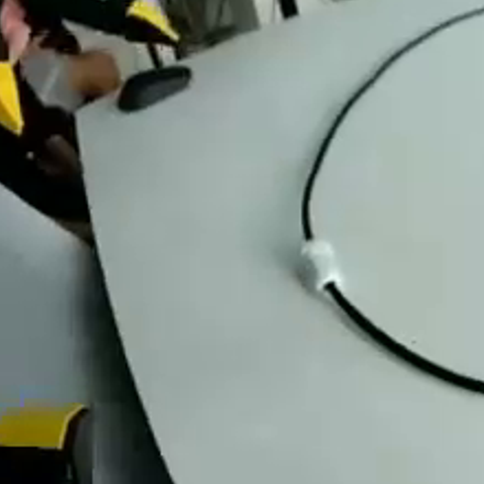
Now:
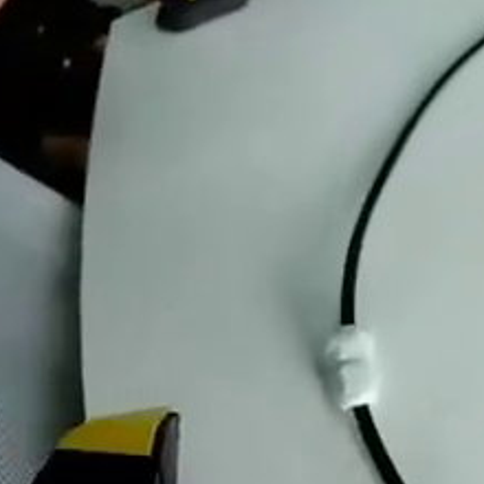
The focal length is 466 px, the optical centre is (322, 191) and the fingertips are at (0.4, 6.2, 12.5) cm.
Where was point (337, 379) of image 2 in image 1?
[311, 273]
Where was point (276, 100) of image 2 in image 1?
[227, 140]
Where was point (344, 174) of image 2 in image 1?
[286, 175]
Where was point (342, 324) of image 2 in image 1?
[306, 241]
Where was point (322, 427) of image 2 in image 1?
[304, 308]
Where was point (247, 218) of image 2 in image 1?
[224, 213]
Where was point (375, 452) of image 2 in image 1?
[345, 306]
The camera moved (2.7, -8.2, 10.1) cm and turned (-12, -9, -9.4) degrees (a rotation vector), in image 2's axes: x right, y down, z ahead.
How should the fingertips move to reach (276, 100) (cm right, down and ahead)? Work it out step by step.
In image 1: (227, 140)
Lens distortion: small
Corrected for the turn = (227, 140) rotated by (12, 9, 9.4) degrees = (317, 30)
Disparity in y = 30 - 100 = -70 px
Pixels from centre = 30 - 191 = -161 px
Depth = (focal length * move down - pixels from centre * move ahead) / disparity = (466 * (-8.2) - (-161) * 10.1) / (-70) = (-3821.2 - (-1626.1)) / (-70) = -2195.1 / (-70) = 31.4 cm
Right of the camera: about -3.2 cm
Down from the camera: about -6.3 cm
Offset = (right, down, depth) - fingertips = (-3.2, -6.3, 31.4) - (0.4, 6.2, 12.5) = (-3.6, -12.5, 18.9) cm
Between the fingers? no
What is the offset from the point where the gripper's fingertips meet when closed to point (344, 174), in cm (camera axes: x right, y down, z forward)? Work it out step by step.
In image 1: (286, 175)
Lens distortion: small
Corrected for the turn = (286, 175) rotated by (12, 9, 9.4) degrees = (371, 75)
Disparity in y = 75 - 174 = -99 px
Pixels from centre = 75 - 191 = -116 px
Depth = (focal length * move down - pixels from centre * move ahead) / disparity = (466 * (-8.2) - (-116) * 10.1) / (-99) = (-3821.2 - (-1171.6)) / (-99) = -2649.6 / (-99) = 26.8 cm
Right of the camera = (x - centre x) * depth / focal length = (344 - 322) * 26.8 / 466 = 1.3 cm
Down from the camera = (y - centre y) * depth / focal length = (174 - 191) * 26.8 / 466 = -1.0 cm
Offset = (right, down, depth) - fingertips = (1.3, -1.0, 26.8) - (0.4, 6.2, 12.5) = (0.9, -7.2, 14.3) cm
Between the fingers? no
